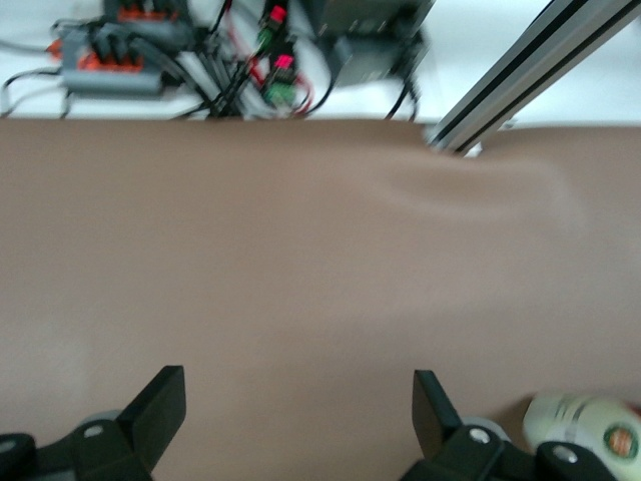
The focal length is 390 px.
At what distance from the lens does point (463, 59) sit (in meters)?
0.549

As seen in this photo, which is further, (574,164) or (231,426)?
(574,164)

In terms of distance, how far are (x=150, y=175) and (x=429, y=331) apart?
0.344 metres

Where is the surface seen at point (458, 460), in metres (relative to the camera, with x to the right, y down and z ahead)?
(0.033, 0.053, 0.095)

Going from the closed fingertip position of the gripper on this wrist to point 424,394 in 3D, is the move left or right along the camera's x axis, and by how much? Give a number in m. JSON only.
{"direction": "right", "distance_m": 0.045}

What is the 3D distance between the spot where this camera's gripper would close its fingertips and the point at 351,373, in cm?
25.0

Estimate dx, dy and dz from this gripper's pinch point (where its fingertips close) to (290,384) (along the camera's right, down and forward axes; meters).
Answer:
(-0.022, 0.076, 0.220)

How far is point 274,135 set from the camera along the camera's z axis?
44.7 centimetres

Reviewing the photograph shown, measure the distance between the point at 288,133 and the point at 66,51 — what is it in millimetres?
241

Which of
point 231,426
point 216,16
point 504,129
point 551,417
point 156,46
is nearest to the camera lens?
point 231,426

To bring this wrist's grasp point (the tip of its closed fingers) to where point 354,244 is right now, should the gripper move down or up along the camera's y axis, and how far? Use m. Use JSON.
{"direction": "up", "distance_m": 0.063}

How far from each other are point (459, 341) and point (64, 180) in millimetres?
449

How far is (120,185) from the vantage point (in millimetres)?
394

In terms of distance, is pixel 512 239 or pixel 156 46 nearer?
pixel 156 46

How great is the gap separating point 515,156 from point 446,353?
0.282 meters

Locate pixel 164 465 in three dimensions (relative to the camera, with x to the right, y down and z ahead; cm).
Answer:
(-14.1, 19.6, 34.2)

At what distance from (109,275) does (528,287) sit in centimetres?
47.1

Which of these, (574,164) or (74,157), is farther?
(574,164)

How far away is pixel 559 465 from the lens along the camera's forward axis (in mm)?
92

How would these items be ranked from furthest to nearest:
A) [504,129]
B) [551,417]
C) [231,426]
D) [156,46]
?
[504,129]
[156,46]
[551,417]
[231,426]

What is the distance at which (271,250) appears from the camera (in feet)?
1.360

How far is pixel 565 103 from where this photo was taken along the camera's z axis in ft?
1.858

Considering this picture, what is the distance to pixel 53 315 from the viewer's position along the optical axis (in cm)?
35.2

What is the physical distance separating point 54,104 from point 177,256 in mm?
206

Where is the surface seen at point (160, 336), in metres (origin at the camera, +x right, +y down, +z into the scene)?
(-0.155, 0.087, 0.368)

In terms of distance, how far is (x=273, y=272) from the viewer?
40.9 cm

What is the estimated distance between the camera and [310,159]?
45.0 cm
